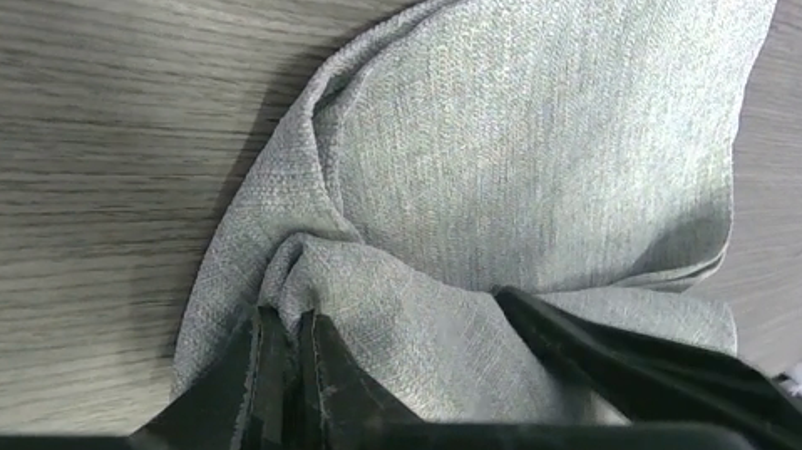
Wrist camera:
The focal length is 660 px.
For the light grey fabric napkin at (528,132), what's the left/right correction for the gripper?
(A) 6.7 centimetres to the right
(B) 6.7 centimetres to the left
A
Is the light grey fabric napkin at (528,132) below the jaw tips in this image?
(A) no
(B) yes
A
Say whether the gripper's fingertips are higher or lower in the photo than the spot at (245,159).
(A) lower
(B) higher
A
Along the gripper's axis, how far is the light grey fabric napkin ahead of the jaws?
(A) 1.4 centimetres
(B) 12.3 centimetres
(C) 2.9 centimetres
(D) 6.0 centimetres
D
